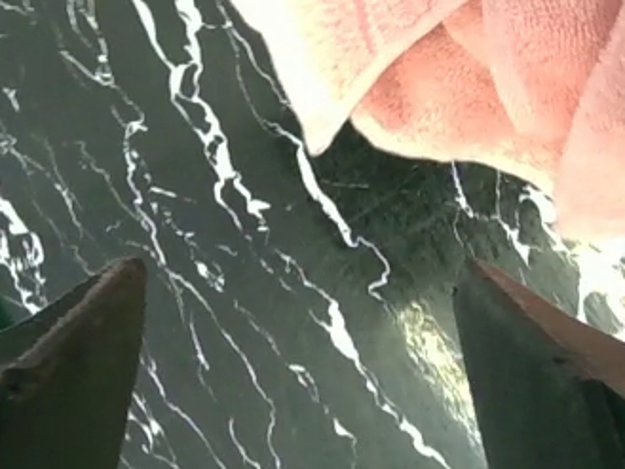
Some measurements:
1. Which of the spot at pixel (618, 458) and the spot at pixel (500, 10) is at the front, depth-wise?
The spot at pixel (618, 458)
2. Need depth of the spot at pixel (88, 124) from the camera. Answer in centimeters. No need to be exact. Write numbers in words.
Forty centimetres
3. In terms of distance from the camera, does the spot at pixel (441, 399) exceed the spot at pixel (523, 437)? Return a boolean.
True
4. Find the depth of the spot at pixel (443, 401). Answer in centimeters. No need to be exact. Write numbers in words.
Thirty-two centimetres
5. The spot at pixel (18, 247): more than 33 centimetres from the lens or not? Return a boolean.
True
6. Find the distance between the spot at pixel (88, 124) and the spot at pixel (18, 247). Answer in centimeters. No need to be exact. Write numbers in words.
Thirteen centimetres
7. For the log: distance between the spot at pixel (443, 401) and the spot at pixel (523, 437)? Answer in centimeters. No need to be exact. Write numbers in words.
Twenty-two centimetres
